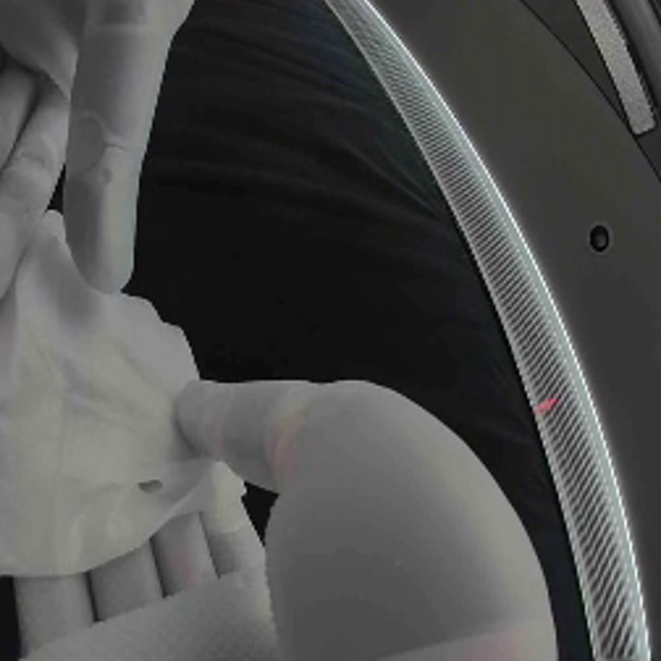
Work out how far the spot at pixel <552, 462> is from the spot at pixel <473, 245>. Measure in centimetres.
~77.6 centimetres.

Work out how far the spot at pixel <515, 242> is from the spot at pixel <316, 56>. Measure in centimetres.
~111.4 centimetres.

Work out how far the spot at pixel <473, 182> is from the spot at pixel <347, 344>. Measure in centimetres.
~102.3 centimetres.

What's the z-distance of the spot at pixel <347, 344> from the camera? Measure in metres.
~0.860 metres.

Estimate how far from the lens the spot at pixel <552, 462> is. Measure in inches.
~47.7 inches.

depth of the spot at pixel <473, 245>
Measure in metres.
~1.478 metres.

